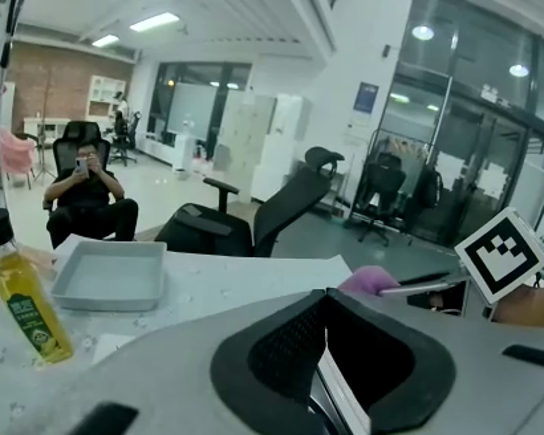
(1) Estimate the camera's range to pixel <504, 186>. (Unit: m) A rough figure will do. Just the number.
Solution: 1.9
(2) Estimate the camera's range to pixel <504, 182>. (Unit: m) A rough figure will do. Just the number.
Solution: 1.9
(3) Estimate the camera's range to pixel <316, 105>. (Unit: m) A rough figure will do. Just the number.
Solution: 2.8
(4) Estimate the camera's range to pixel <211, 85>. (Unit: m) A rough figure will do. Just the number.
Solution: 3.9
